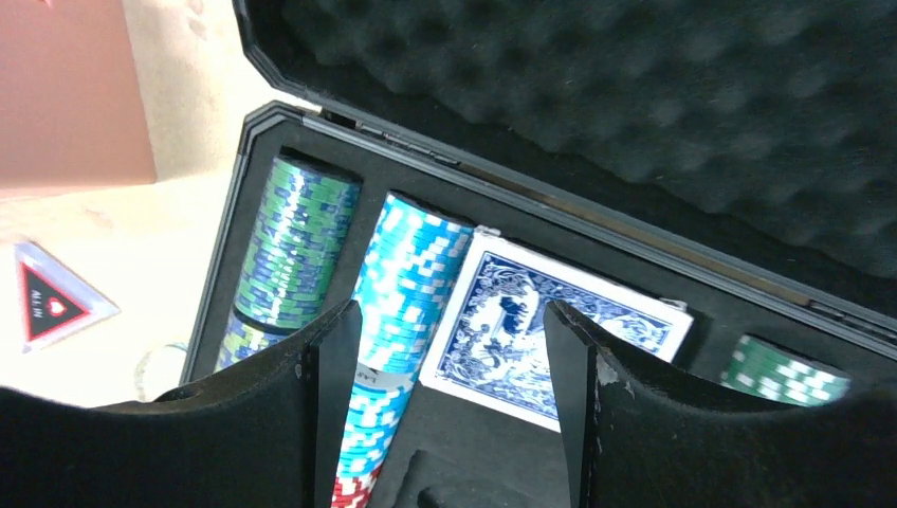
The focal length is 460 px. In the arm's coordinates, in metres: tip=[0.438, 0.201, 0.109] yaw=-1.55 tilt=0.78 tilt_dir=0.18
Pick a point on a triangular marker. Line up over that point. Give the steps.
Triangular marker: at (63, 306)
Where the gripper would land: (465, 289)
Error right in the image ≈ -0.255 m
Error up in the image ≈ -0.030 m
Image right, in the arm's axes = (cos(yaw), sin(yaw)) = (cos(-1.55), sin(-1.55)) = (0.021, -1.000)
Image up, in the arm's axes = (-sin(yaw), cos(yaw)) = (1.000, 0.021)
Move = error right · image right + error up · image up = -0.255 · (0.021, -1.000) + (-0.030) · (1.000, 0.021) = (-0.035, 0.254) m
Goal = tip + move = (0.438, 0.201) + (-0.035, 0.254) = (0.403, 0.455) m
Length of the move = √((-0.035)² + 0.254²) = 0.256 m
Already lined up (within 0.02 m)? 0.256 ≥ 0.02, so no
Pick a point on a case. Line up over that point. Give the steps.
Case: at (658, 132)
Where the gripper would land: (465, 289)
Error right in the image ≈ 0.070 m
Error up in the image ≈ 0.060 m
Image right, in the arm's axes = (cos(yaw), sin(yaw)) = (cos(-1.55), sin(-1.55)) = (0.021, -1.000)
Image up, in the arm's axes = (-sin(yaw), cos(yaw)) = (1.000, 0.021)
Move = error right · image right + error up · image up = 0.070 · (0.021, -1.000) + 0.060 · (1.000, 0.021) = (0.061, -0.069) m
Goal = tip + move = (0.438, 0.201) + (0.061, -0.069) = (0.499, 0.132) m
Length of the move = √(0.061² + (-0.069)²) = 0.092 m
Already lined up (within 0.02 m)? 0.092 ≥ 0.02, so no
